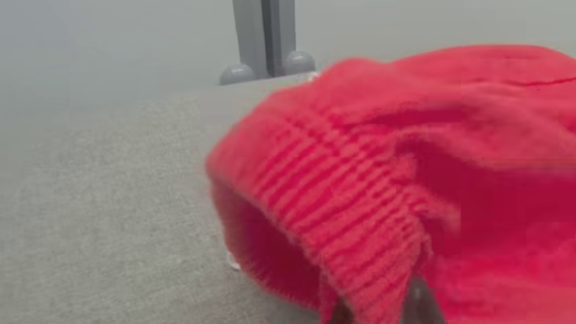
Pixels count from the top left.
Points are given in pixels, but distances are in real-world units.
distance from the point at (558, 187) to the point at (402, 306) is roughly 6.2 cm
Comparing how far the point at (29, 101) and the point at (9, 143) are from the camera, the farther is the point at (29, 101).
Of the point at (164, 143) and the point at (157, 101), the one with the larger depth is the point at (157, 101).
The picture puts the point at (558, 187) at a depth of 12.1 cm.
